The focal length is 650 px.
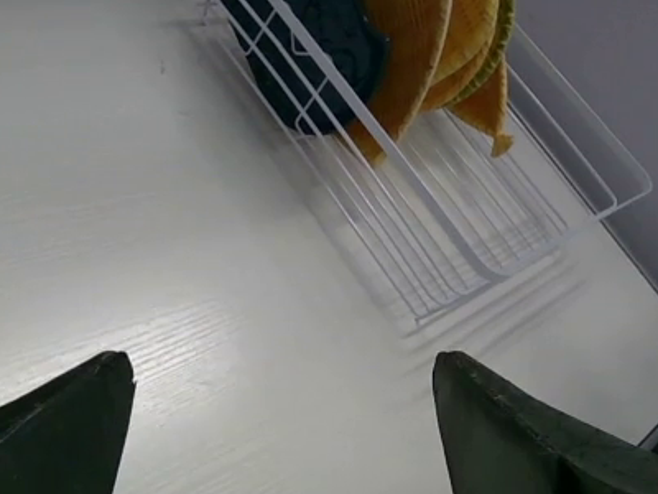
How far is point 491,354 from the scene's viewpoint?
0.567 m

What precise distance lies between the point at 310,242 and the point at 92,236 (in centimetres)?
17.7

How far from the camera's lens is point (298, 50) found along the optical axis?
55.1 cm

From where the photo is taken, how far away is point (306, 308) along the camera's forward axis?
0.498m

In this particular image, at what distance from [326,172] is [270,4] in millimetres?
151

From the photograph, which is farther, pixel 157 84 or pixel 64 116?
pixel 157 84

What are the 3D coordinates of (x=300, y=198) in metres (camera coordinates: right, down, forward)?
(-0.025, -0.042, 0.566)

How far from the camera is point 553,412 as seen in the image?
0.103m

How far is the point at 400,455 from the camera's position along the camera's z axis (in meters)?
0.460

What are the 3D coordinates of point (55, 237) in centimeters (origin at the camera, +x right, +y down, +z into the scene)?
(-18.5, -0.6, 42.9)

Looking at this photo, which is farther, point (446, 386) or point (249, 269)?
point (249, 269)

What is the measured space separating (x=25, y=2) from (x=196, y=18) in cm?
15.9

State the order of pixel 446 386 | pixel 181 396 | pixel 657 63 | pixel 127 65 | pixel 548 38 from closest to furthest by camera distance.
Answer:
pixel 446 386, pixel 181 396, pixel 127 65, pixel 657 63, pixel 548 38

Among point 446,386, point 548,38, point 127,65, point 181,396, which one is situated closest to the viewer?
point 446,386

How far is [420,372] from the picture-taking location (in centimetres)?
51.5

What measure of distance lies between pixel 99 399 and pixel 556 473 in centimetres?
8.7

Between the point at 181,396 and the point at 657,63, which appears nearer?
the point at 181,396

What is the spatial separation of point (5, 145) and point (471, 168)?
1.547 ft

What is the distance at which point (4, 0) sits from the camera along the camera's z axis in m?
0.531

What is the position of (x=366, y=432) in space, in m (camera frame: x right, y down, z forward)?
(0.027, 0.134, 0.458)

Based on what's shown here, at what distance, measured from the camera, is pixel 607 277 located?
733mm

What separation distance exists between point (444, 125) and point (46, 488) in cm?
69.4

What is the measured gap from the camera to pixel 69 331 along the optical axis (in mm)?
396
